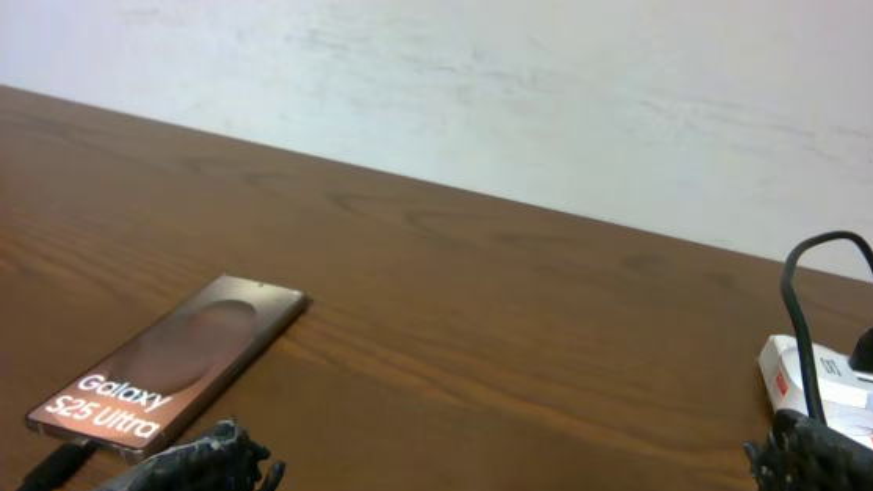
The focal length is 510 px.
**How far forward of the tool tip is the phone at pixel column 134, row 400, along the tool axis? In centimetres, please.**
approximately 15.8 cm

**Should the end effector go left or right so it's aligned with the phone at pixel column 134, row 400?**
left

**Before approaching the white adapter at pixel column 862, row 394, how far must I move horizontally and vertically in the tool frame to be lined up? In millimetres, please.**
213 mm to the right; 112 mm down

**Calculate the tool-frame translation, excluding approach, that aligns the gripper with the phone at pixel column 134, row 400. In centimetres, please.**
20.7 cm to the left; 11.0 cm down

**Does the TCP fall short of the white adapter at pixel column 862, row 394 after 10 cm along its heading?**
yes

